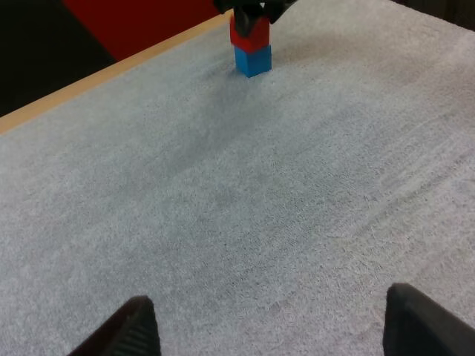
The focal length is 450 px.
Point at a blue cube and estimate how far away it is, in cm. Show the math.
Location: (254, 63)
Endpoints: (236, 62), (271, 61)
Size in pixels = sqrt((271 - 236)**2 + (62 - 61)**2) = 35 px
Real size ~ 5.3 cm
Depth = focal length * real size / size in pixels = 450 * 5.3 / 35 = 68.1 cm
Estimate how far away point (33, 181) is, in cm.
55.1
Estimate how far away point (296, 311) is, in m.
0.40
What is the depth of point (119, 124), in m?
0.61
